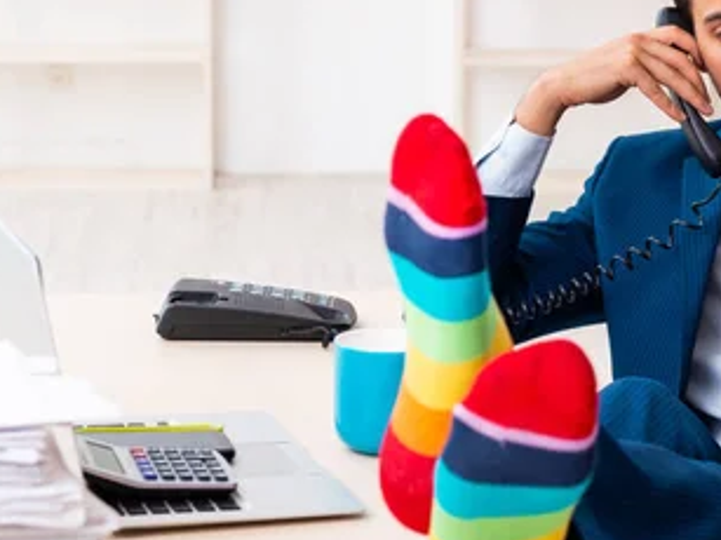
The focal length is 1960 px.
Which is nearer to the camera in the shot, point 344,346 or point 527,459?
point 527,459

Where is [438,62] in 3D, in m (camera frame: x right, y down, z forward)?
(0.24, -0.64, 6.02)

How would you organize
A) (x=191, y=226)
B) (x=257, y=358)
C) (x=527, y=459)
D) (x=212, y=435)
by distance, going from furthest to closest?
(x=191, y=226) > (x=257, y=358) > (x=212, y=435) > (x=527, y=459)

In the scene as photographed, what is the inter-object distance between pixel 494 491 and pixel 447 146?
0.24 metres

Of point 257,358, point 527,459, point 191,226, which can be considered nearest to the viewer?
point 527,459

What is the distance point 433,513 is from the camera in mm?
1069

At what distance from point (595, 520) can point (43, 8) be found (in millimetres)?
5040

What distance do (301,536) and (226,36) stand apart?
4.77 meters

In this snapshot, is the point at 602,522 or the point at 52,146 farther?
the point at 52,146

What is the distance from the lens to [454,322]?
116 cm

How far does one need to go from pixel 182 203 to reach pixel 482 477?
4643 mm

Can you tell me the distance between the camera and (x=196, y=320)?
1.85 metres

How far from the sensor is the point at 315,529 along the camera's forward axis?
4.39ft

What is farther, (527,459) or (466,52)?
(466,52)

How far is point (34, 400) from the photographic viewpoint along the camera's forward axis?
105 centimetres

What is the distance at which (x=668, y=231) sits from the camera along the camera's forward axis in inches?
68.7

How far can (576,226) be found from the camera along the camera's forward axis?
1853 mm

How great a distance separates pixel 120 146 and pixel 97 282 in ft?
5.07

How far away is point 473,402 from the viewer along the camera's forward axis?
3.33 ft

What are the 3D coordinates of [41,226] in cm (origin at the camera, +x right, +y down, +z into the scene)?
(-85, -12, 526)

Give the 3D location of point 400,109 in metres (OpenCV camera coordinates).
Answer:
(0.12, -0.50, 6.07)

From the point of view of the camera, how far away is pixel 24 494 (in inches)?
40.1

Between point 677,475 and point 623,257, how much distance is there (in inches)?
22.7
